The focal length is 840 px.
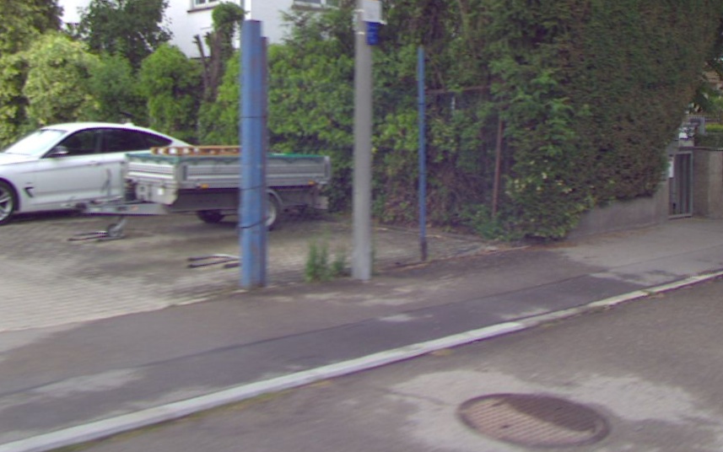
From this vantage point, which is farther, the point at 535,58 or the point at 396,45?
the point at 396,45

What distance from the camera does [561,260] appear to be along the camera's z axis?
911 cm

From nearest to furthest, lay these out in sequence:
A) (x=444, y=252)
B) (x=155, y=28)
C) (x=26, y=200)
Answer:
(x=444, y=252) → (x=26, y=200) → (x=155, y=28)

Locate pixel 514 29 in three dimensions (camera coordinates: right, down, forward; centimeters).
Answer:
(187, -231, 1012)

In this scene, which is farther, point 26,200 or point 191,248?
point 26,200

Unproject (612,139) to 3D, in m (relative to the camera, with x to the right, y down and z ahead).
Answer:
(3.20, -1.07, 10.86)

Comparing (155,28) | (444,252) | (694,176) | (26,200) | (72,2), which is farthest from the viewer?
(72,2)

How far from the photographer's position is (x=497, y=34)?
10.4 m

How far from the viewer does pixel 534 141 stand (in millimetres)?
10111

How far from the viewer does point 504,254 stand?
9.37 metres

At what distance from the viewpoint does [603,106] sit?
1045cm

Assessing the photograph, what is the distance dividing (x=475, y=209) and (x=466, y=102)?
144cm

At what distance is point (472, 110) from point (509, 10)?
1.80 meters

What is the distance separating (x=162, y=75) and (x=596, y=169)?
9146 millimetres

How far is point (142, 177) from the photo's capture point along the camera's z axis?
11.6 meters

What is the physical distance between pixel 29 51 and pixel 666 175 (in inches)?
654

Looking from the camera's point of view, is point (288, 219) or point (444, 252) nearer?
point (444, 252)

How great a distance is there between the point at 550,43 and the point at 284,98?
513 cm

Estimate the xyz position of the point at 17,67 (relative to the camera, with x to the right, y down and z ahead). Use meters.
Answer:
(-9.08, -4.00, 21.35)

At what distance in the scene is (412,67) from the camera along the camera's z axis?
12.2 m

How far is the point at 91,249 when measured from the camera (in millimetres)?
9895

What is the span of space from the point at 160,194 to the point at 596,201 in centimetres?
569

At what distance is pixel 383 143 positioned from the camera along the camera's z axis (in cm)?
1246
